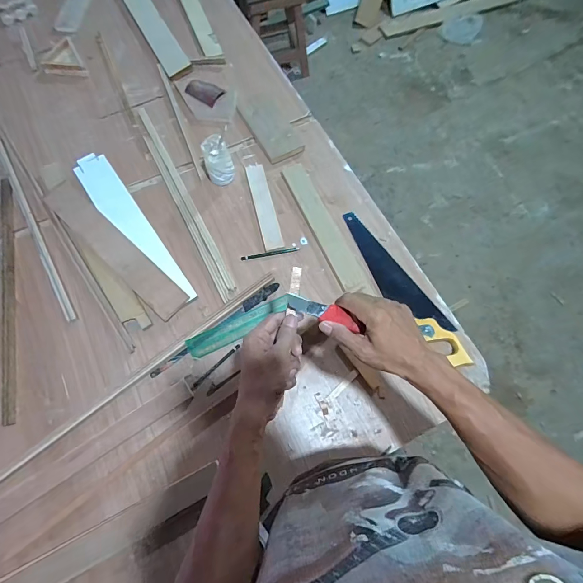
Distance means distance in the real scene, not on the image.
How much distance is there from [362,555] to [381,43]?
7.855ft

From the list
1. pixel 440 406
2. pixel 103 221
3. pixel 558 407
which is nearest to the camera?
pixel 440 406

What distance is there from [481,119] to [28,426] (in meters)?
2.145

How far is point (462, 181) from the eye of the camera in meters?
1.711

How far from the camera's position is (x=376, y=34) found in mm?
1998

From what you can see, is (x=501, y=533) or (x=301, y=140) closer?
(x=501, y=533)

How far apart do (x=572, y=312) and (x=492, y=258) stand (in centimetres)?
38.9

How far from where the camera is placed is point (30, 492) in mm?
608

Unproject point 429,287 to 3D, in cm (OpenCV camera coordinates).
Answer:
(30.0, -0.8, 75.4)

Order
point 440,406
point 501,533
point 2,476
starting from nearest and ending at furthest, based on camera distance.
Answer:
point 501,533, point 440,406, point 2,476

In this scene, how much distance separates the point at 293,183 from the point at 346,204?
13.6cm

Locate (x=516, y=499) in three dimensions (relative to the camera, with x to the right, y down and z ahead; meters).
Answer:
(0.231, 0.213, 0.355)

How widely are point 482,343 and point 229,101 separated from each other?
1417 mm

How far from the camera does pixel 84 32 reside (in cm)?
97.1

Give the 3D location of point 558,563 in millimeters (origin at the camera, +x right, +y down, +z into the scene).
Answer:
(158, 161, 205)

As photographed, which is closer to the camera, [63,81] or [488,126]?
[63,81]

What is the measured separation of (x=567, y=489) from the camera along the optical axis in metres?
0.320

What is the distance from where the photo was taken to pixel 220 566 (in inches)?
12.64

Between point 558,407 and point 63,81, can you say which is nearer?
point 63,81

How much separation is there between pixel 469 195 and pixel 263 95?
3.989ft

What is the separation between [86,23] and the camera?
0.981 m

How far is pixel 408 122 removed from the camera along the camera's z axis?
5.814 feet

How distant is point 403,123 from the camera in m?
1.781
